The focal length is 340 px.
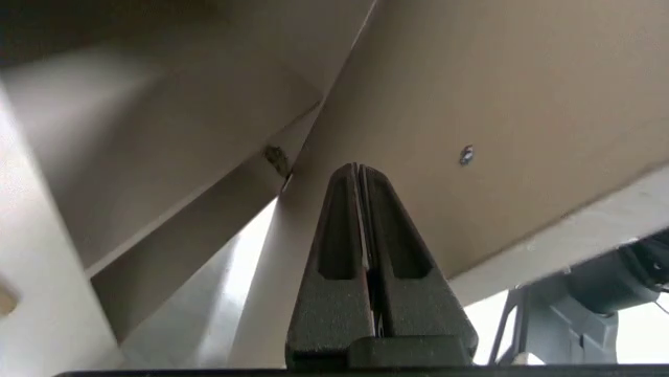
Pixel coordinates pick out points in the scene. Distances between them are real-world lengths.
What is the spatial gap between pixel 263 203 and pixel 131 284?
28.0cm

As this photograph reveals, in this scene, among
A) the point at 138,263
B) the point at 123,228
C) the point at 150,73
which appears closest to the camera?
the point at 123,228

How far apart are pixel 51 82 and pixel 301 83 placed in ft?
1.00

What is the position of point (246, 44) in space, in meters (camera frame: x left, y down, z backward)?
(0.135, -0.227, -0.523)

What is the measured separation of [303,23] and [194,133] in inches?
8.70

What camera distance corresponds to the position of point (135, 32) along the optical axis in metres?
0.45

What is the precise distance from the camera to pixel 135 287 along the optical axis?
1.764 ft

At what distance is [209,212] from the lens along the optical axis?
66.0 centimetres

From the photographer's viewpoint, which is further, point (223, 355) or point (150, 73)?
point (223, 355)

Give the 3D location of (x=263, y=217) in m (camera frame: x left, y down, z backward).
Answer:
(0.160, 0.057, -0.778)

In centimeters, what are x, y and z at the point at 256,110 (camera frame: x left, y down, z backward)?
(10.4, -11.0, -45.9)

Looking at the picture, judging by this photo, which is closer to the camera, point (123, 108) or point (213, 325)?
point (123, 108)

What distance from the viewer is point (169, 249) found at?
1.939 ft

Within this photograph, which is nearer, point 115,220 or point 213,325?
point 115,220

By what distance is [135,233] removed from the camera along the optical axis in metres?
0.31

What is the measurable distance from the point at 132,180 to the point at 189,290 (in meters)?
0.40

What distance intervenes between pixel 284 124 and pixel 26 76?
27.8 cm

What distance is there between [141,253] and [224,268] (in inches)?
7.26

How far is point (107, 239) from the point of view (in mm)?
295

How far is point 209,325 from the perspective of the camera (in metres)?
0.65

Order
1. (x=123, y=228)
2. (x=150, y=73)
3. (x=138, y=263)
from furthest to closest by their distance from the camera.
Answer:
(x=138, y=263), (x=150, y=73), (x=123, y=228)

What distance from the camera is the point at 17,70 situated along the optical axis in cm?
34.7

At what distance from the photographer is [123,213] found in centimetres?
31.4
